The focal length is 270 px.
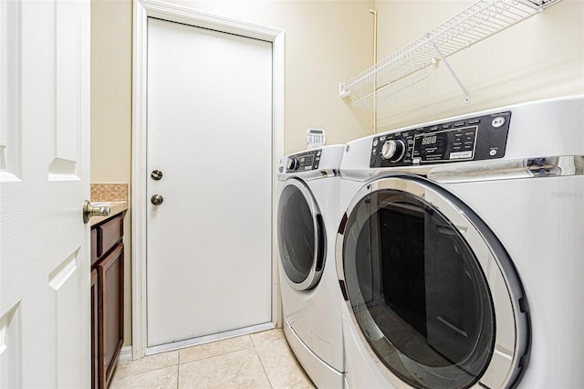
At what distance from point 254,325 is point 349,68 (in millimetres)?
1979

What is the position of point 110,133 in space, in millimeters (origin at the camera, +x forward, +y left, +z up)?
(1464, 984, 330)

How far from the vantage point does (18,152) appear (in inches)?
15.7

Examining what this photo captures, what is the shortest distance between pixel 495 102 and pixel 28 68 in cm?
171

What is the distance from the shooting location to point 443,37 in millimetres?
1447

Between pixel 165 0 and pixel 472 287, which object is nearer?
pixel 472 287

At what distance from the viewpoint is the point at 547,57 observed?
115 cm

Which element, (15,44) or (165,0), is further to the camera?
(165,0)

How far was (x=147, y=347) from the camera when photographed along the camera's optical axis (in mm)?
1562

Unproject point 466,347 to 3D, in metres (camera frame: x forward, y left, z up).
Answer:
(0.60, -0.39, -0.34)

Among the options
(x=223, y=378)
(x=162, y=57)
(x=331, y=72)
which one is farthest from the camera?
(x=331, y=72)

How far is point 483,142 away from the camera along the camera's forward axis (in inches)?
22.0

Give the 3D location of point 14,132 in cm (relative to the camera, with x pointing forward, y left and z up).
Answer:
(39, 40, 9)

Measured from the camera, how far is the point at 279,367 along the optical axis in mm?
1432

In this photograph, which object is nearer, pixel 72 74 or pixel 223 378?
pixel 72 74

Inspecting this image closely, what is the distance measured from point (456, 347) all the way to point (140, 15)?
6.60 feet

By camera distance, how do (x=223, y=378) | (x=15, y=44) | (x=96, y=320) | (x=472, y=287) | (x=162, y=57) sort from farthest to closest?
1. (x=162, y=57)
2. (x=223, y=378)
3. (x=96, y=320)
4. (x=472, y=287)
5. (x=15, y=44)

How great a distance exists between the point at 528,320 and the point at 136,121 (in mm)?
1751

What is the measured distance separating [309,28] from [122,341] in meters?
2.27

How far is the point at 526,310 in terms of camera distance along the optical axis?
49 cm

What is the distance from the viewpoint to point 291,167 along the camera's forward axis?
1435 mm

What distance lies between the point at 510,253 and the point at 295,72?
171 cm

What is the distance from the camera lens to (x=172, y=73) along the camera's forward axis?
1622 millimetres
